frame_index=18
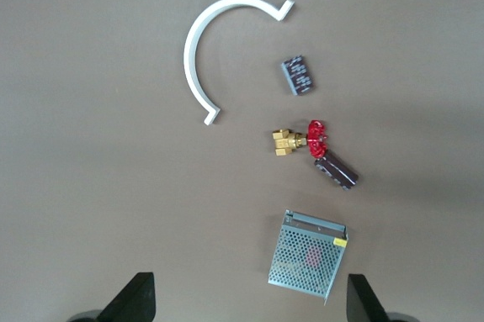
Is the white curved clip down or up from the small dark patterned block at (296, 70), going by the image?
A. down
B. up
B
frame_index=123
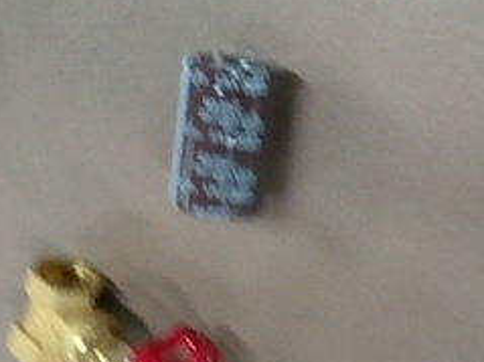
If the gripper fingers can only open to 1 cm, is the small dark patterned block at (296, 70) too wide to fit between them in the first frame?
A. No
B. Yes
B
